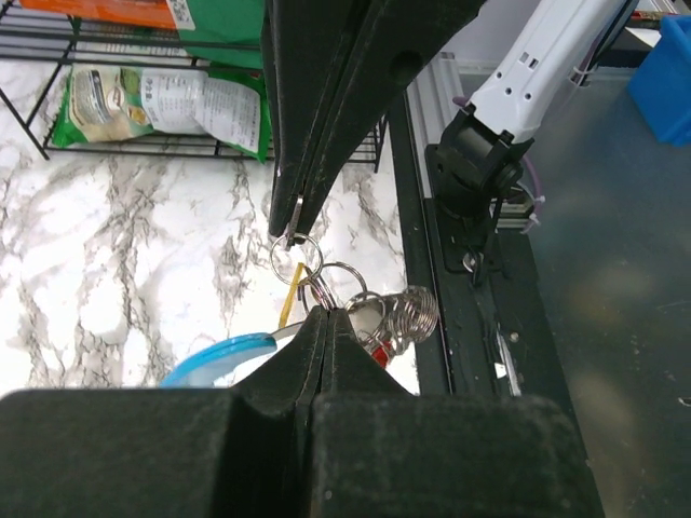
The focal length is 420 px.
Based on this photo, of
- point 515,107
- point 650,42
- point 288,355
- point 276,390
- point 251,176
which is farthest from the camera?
point 650,42

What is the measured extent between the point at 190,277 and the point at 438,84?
47.8 cm

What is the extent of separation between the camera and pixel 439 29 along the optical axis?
0.10 m

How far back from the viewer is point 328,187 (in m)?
0.14

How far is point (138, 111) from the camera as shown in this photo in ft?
1.60

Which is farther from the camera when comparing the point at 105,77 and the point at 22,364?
the point at 105,77

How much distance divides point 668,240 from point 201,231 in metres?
0.60

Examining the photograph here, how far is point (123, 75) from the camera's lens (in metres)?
0.47

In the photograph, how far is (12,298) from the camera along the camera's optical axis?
1.462ft

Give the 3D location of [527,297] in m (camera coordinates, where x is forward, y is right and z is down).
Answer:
(0.496, 0.211, 0.039)

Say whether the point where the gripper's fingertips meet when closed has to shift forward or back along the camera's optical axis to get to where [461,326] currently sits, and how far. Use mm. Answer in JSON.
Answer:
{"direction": "forward", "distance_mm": 326}

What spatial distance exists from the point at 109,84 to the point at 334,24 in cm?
49.1

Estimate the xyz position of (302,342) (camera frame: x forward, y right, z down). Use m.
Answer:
(0.108, -0.012, 0.020)

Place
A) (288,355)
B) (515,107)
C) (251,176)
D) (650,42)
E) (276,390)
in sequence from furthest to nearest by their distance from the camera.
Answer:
(650,42) → (251,176) → (515,107) → (288,355) → (276,390)

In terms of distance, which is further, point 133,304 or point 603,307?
point 603,307

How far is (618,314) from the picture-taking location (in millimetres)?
496

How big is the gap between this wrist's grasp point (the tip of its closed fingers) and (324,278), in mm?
333

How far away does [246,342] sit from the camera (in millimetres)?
156

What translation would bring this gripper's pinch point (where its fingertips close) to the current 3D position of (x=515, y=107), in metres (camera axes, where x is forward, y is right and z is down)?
(0.241, 0.162, -0.164)

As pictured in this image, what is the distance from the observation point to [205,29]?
0.41 metres

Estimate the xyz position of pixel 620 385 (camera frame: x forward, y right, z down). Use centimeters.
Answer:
(45.5, 29.6, 13.2)

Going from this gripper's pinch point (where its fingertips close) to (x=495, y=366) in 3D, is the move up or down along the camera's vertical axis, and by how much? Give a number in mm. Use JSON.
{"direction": "down", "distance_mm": 92}

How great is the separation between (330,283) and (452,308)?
0.469ft

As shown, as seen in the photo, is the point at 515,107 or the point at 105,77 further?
the point at 105,77

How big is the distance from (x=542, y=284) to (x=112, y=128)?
556 millimetres

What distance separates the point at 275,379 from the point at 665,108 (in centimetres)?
76.8

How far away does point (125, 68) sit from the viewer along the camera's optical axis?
467 mm
